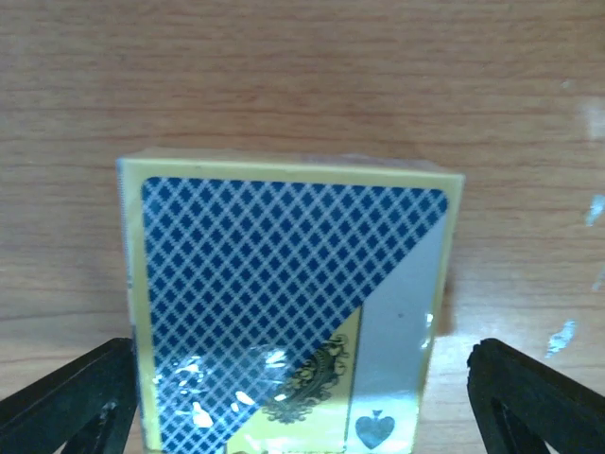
1. Alignment to the card box at [283, 304], two components please: lateral and vertical. Reply in plain English.
Pointing the fingers straight at the card box at [283, 304] calls for a shift of 0.2 inches left and 1.0 inches up.
